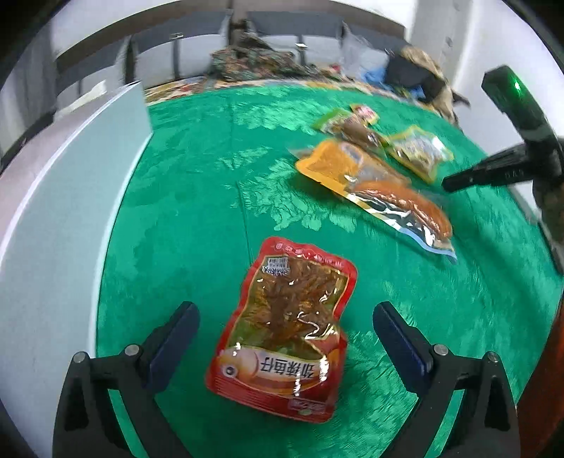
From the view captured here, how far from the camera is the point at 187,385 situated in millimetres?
102

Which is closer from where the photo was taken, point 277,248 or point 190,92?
point 277,248

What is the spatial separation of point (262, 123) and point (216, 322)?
0.285m

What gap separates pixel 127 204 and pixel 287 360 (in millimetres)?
212

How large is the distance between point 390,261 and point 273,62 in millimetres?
977

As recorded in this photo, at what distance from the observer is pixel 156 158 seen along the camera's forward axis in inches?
9.09

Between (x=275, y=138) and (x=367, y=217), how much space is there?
0.160 metres

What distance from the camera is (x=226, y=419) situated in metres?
0.092

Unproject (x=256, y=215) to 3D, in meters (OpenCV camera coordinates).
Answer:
(-0.024, -0.022, 0.183)

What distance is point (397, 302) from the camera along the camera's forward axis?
0.469 feet

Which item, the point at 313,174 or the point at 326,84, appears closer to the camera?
the point at 313,174

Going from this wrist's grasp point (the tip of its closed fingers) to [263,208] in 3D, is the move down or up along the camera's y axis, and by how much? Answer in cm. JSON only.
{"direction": "up", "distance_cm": 6.4}

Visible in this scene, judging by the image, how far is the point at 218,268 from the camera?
15.1 centimetres

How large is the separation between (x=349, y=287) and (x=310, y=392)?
73mm

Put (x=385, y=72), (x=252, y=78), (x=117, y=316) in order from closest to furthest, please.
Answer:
(x=117, y=316), (x=252, y=78), (x=385, y=72)

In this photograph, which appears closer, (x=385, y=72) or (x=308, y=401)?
(x=308, y=401)

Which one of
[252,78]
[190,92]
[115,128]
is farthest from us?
[252,78]

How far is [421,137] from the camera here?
273 mm

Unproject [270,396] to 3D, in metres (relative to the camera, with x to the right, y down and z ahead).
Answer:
(-0.007, 0.079, 0.091)

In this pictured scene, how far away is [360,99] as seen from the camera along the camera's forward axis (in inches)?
17.31

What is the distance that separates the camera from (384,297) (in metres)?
0.146

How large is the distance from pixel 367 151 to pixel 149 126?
32.1cm

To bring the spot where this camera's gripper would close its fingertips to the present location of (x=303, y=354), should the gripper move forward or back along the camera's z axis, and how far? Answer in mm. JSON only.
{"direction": "back", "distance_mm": 27}

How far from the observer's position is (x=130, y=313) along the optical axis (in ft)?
0.402

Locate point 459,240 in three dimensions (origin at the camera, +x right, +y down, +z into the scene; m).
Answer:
(0.195, -0.002, 0.185)

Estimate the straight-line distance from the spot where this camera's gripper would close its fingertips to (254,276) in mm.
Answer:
25

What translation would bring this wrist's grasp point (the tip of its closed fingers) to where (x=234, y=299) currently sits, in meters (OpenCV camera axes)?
(-0.033, 0.004, 0.008)
